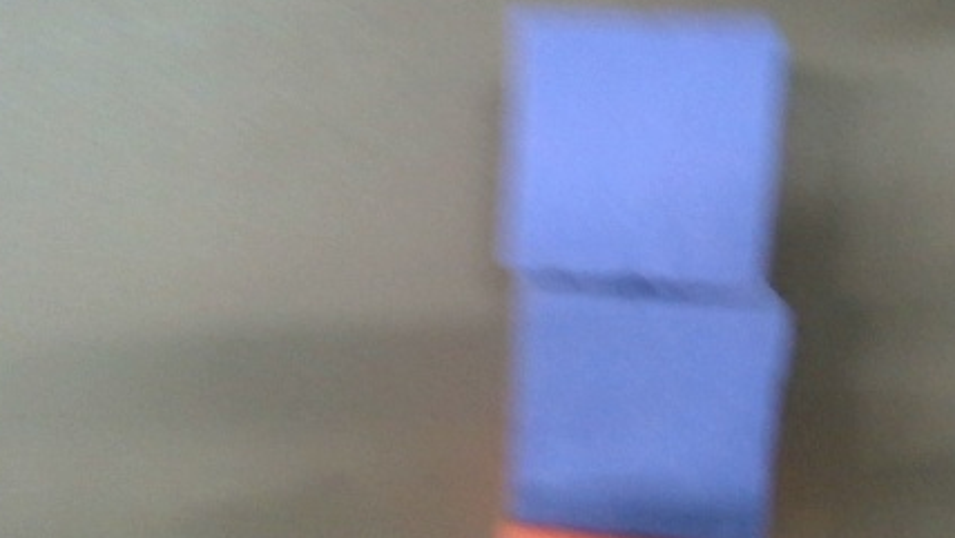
Side to side, the width of the purple block at (645,409) is about 63mm.
